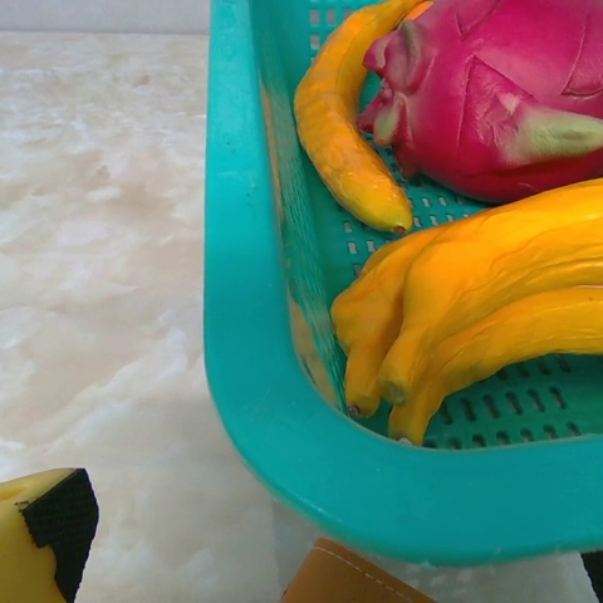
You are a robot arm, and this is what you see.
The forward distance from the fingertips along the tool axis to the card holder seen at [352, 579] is 21 millimeters.
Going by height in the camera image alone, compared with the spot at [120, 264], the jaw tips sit lower.
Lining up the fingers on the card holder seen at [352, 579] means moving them 5 millimeters to the right and 55 millimeters down.
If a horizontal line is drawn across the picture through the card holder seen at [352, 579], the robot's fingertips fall above it.
